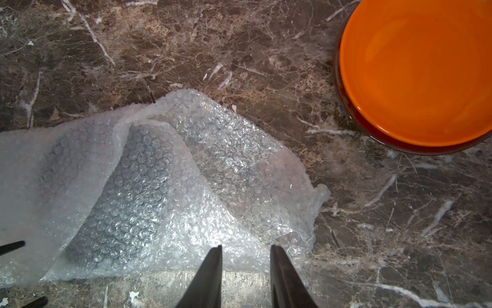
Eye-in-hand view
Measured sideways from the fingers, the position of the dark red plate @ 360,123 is 4 inches to the right.
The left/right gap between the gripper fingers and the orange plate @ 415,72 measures 6 inches to the right.
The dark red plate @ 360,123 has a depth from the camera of 6 inches.
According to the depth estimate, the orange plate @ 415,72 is 7 inches from the camera.
